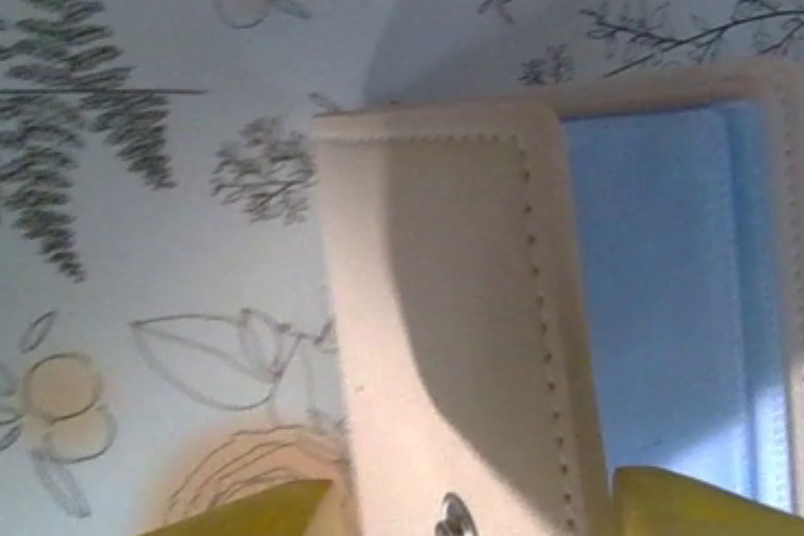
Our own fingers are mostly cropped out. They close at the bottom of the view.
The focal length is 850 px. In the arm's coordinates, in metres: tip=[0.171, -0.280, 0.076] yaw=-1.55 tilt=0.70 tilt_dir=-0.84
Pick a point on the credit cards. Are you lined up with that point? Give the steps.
Credit cards: at (663, 290)
Spot straight below the gripper: (280, 401)
Error right in the picture ≈ 0.053 m
Error up in the picture ≈ 0.018 m
Picture right, in the arm's axes = (cos(yaw), sin(yaw)) = (cos(-1.55), sin(-1.55)) = (0.021, -1.000)
Picture up, in the arm's axes = (-sin(yaw), cos(yaw)) = (1.000, 0.021)
Move = error right × picture right + error up × picture up = 0.053 × (0.021, -1.000) + 0.018 × (1.000, 0.021) = (0.019, -0.053) m
New position = tip + move = (0.171, -0.280) + (0.019, -0.053) = (0.190, -0.333) m
Length of the move = √(0.019² + (-0.053)²) = 0.056 m
Lined up (within 0.02 m)? 0.056 ≥ 0.02, so no
